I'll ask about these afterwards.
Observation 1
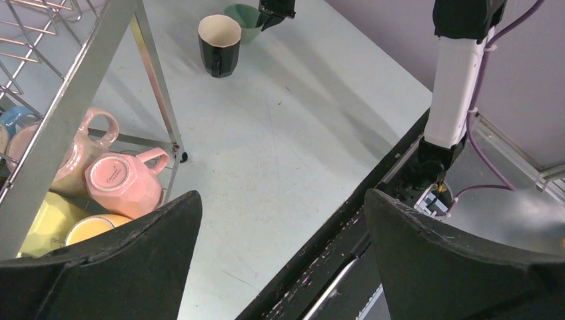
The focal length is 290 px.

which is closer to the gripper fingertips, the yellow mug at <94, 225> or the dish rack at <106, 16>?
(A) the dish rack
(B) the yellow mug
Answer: (A)
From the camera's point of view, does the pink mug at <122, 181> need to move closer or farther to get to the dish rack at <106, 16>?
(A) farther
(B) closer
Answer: (B)
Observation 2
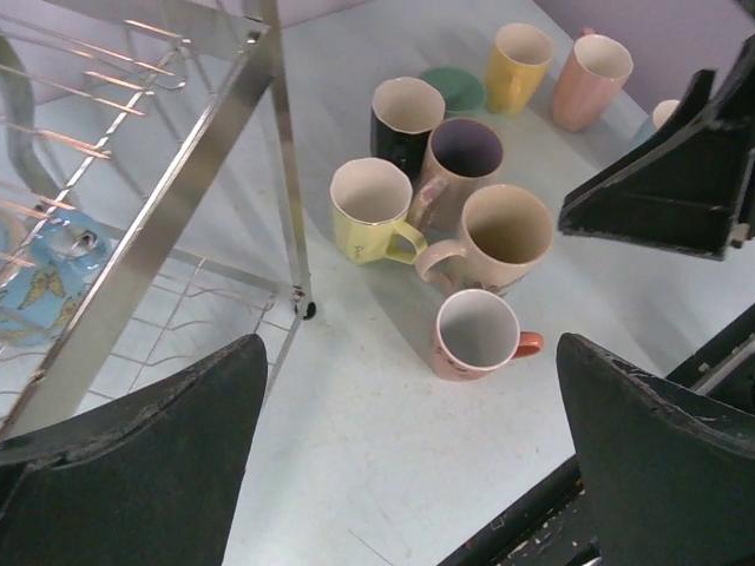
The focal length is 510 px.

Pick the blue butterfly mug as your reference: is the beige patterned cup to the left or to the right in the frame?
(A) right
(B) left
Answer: (A)
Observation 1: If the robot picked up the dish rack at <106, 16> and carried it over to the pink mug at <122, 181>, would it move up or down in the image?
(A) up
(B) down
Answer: (B)
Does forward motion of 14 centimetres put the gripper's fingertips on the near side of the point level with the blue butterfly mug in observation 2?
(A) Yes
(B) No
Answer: (A)
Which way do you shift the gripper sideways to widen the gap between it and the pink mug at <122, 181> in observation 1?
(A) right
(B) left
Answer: (A)
